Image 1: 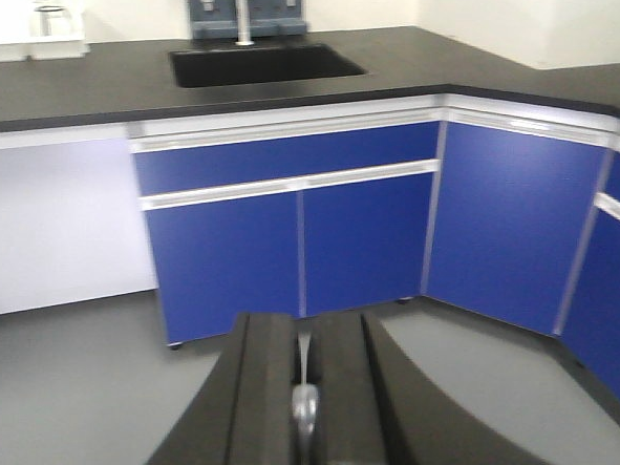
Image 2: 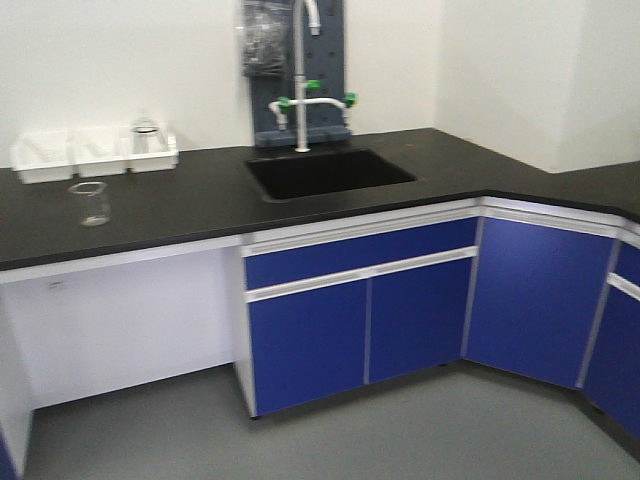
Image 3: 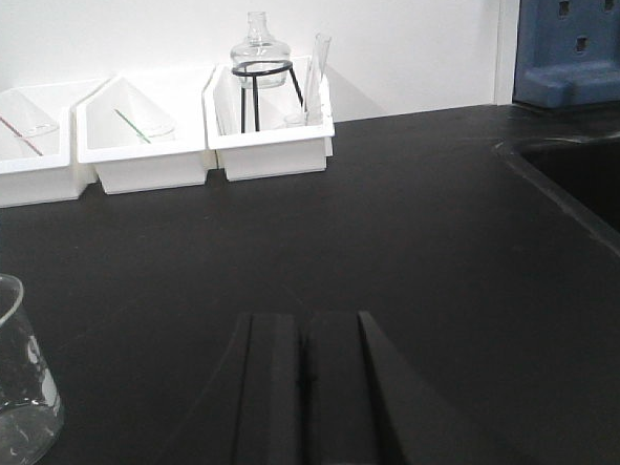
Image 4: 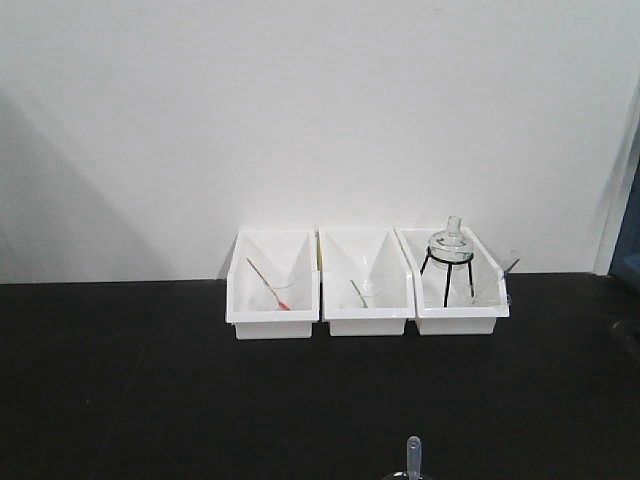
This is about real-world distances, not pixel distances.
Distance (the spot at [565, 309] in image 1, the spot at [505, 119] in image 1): 54 cm.
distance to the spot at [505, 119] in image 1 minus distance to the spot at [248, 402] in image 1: 118 cm.
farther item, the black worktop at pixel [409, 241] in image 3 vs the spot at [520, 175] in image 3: The spot at [520, 175] in image 3.
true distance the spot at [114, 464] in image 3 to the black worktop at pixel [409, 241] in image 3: 31 cm.
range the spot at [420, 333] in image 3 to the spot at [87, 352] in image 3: 25 cm.
